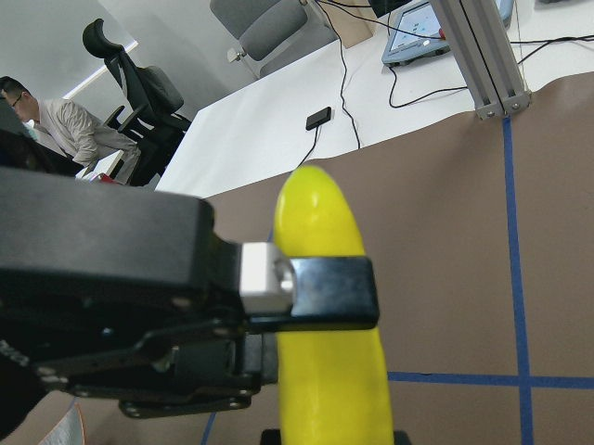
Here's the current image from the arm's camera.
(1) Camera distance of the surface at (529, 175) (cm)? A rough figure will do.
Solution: 52 centimetres
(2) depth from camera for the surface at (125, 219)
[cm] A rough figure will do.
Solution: 10 centimetres
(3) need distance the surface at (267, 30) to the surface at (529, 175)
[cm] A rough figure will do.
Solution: 217 centimetres
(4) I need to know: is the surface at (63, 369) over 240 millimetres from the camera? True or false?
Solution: false
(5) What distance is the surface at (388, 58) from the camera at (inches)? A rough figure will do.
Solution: 41 inches
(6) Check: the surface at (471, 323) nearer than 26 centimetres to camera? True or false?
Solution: false
